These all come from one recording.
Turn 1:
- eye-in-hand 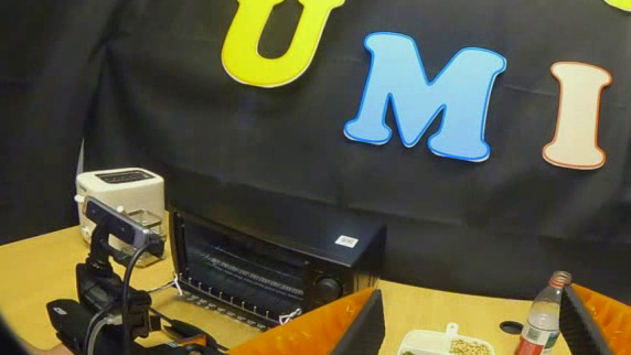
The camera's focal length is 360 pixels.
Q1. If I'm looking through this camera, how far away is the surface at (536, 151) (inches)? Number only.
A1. 27

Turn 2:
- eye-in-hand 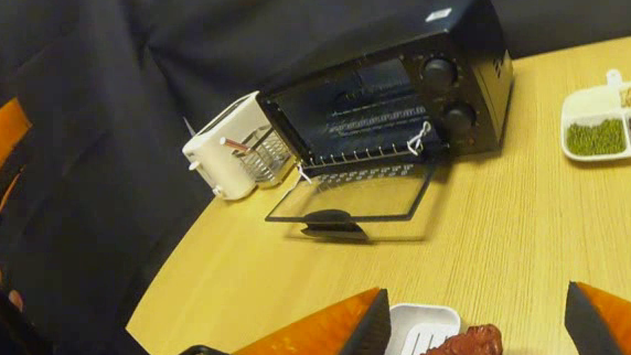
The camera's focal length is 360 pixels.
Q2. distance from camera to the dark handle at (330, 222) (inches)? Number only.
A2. 17

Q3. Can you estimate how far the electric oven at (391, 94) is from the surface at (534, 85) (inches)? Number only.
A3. 10

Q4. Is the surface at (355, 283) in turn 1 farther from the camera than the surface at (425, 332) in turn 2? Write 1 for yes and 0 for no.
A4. 1

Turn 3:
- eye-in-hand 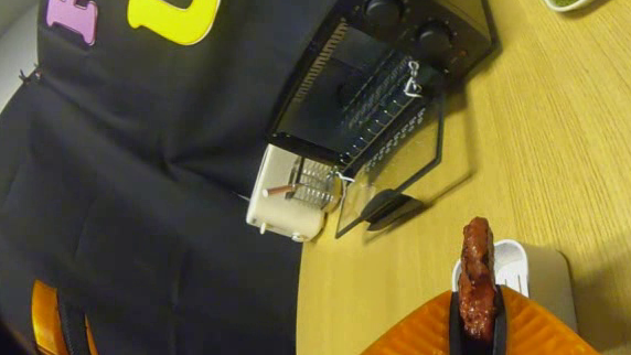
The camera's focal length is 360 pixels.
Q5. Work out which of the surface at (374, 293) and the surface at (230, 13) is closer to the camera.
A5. surface at (374, 293)

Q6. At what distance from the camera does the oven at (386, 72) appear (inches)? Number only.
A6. 21

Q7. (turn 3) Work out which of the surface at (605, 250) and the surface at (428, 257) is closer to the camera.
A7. surface at (605, 250)

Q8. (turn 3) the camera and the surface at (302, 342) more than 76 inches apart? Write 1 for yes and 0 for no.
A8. 0

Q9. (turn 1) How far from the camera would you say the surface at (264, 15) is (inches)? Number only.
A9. 35

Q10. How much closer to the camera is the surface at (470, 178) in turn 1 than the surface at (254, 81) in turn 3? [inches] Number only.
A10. 8

